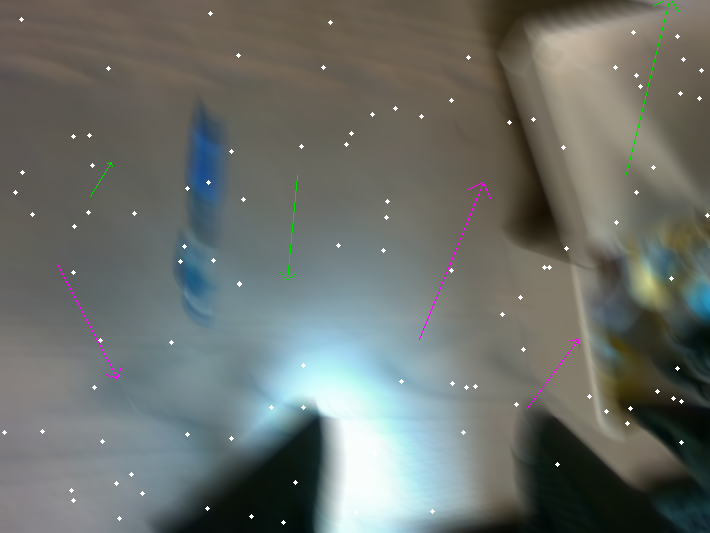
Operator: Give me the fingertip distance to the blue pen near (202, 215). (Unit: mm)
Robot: 296
